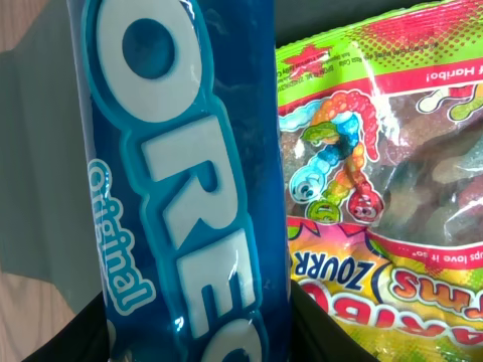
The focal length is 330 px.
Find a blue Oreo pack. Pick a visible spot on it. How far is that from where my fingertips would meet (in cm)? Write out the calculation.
Where the fingertips would meet: at (198, 297), depth ≈ 9.5 cm
Blue Oreo pack: at (175, 56), depth ≈ 6.1 cm
Forward = object depth − fingertip depth = 6.1 − 9.5 = -3.4 cm
Right of the fingertips ≈ -0.4 cm
Down from the fingertips ≈ -5.7 cm
Distance = √(forward² + right² + down²) = √((-3.4)² + (-0.4)² + (-5.7)²) = 6.6 cm
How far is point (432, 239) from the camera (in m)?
0.134
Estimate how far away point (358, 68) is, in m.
0.134
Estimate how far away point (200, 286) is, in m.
0.063
